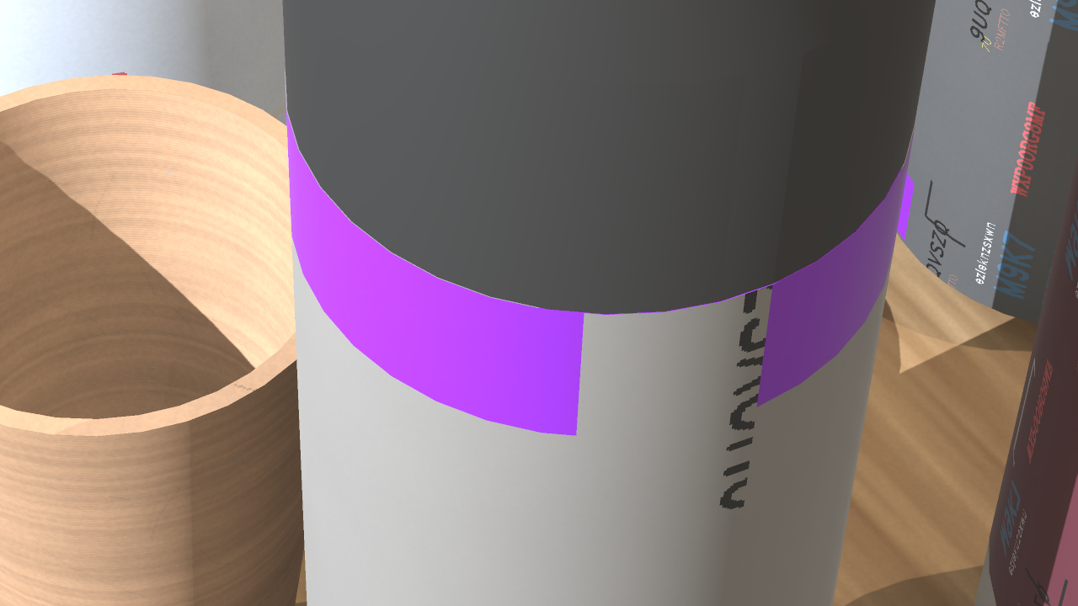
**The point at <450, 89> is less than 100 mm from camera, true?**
nope

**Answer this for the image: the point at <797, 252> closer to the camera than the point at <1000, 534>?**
yep

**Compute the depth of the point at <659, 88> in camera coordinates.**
approximately 320 mm

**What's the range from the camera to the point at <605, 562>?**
approximately 380 mm

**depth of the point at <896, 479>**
approximately 524 mm

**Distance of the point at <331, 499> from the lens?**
approximately 400 mm

